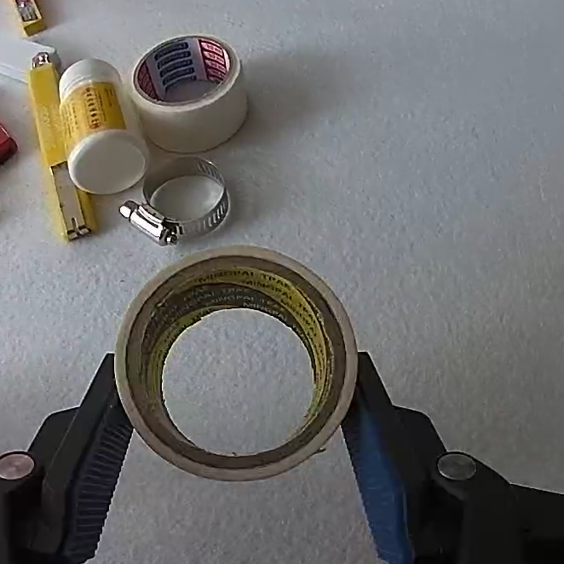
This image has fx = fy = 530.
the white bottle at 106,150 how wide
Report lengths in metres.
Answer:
0.031 m
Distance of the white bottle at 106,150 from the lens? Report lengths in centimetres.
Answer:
20.8 cm
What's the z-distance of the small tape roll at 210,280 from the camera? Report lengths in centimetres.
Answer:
11.5 cm
